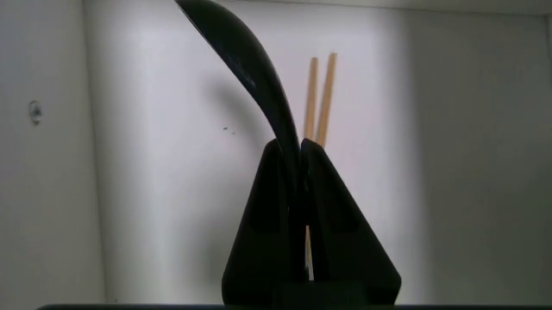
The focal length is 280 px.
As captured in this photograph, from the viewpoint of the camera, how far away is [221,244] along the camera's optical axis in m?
0.195

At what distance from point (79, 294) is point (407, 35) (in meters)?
0.293

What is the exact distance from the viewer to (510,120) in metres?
0.250

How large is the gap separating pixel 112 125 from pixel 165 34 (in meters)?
0.071

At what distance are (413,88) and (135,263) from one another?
0.248m

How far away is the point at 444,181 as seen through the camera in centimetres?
23.5

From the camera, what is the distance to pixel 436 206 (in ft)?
0.763

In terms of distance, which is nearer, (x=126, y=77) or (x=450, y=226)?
(x=126, y=77)

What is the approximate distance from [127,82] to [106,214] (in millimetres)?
89

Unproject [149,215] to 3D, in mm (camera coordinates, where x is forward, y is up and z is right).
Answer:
(186, -40, -82)

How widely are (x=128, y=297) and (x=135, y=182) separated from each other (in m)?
0.076

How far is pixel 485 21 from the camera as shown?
248mm

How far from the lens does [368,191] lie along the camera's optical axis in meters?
0.220

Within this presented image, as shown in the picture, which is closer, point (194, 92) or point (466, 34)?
point (194, 92)

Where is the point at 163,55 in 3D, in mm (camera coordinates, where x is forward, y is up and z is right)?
(190, 69, -75)

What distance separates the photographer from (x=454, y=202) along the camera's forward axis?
23.6 cm

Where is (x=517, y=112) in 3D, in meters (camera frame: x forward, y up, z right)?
(0.252, 0.040, 0.225)

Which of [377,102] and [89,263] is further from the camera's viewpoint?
[377,102]

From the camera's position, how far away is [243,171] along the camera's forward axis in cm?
20.0

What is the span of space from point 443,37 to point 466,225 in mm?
164

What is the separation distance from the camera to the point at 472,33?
0.804 feet
